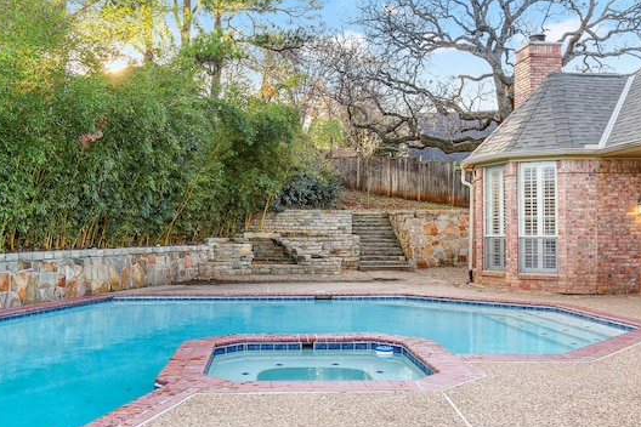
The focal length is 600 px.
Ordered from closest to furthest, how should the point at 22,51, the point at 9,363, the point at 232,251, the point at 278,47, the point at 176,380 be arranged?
the point at 176,380 < the point at 9,363 < the point at 22,51 < the point at 232,251 < the point at 278,47

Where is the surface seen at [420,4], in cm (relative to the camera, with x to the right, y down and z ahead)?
(301, -629, 1802)

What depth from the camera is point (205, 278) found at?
13.8 m

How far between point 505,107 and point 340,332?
42.7 feet

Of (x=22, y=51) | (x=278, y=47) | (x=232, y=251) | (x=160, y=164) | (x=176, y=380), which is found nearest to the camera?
(x=176, y=380)

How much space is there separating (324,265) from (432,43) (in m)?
8.08

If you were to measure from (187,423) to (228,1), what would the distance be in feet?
48.6

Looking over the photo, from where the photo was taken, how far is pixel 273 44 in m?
17.6

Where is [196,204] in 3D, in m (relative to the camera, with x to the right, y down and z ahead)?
(-2.72, -0.20, 13.06)

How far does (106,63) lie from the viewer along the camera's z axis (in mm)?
11224

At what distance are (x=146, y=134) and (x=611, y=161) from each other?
8.13 metres

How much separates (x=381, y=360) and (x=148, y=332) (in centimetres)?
329

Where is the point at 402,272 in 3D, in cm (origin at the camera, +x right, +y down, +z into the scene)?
(211, 152, 1540)

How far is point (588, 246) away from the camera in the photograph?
10.5m

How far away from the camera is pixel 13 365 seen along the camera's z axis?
5.93 metres

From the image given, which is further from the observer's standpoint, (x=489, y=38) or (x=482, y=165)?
(x=489, y=38)

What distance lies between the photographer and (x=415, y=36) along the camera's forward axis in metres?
18.0

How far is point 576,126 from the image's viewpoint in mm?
10849

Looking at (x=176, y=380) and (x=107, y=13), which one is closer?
(x=176, y=380)

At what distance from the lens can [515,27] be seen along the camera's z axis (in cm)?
1789

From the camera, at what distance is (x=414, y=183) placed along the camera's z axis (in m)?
21.2

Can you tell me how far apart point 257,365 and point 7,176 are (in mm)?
4663

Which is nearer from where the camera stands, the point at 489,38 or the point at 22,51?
the point at 22,51
